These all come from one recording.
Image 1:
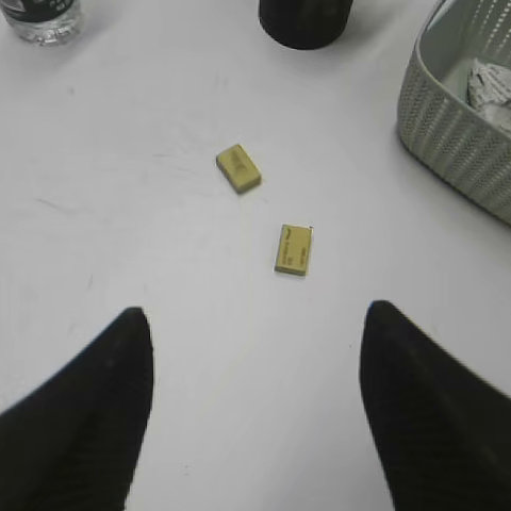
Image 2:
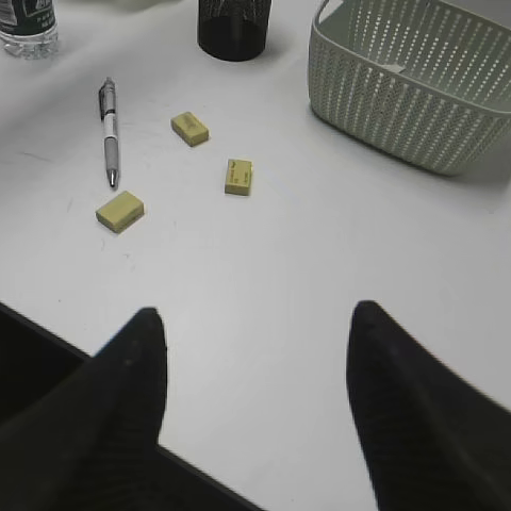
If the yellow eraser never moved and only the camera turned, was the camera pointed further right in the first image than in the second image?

no

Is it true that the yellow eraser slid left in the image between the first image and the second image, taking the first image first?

yes

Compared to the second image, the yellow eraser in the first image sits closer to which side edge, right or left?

right

